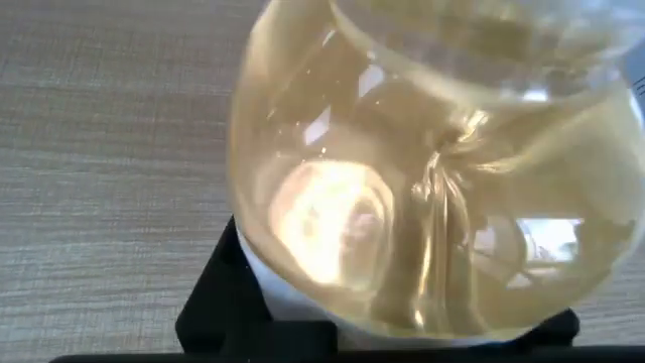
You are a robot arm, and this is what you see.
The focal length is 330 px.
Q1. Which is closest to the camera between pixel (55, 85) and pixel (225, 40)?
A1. Pixel (55, 85).

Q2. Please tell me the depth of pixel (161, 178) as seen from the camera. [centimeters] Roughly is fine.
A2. About 18 cm.

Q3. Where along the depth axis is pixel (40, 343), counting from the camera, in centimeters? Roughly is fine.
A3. About 13 cm.

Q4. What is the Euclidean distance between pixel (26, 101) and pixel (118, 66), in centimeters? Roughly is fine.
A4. About 5 cm.

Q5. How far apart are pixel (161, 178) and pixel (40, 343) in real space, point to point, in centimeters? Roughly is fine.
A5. About 9 cm.

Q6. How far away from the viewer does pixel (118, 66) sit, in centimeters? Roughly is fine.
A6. About 20 cm.

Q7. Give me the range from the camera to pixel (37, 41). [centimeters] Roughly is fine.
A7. About 19 cm.

